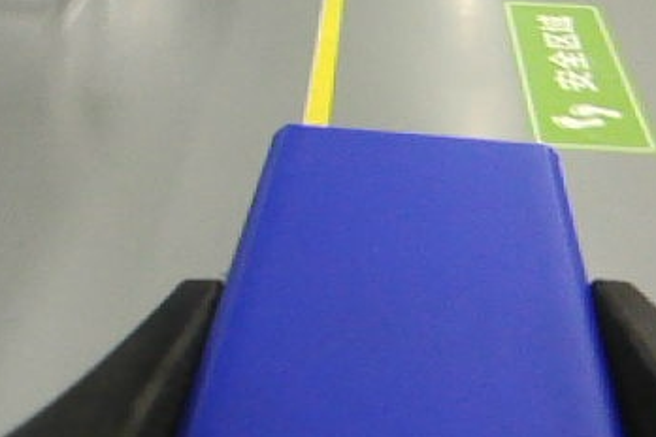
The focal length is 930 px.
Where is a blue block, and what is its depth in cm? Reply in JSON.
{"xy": [400, 430], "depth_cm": 10.0}
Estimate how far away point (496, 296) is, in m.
0.120
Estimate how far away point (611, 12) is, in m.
2.630
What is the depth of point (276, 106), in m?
2.071
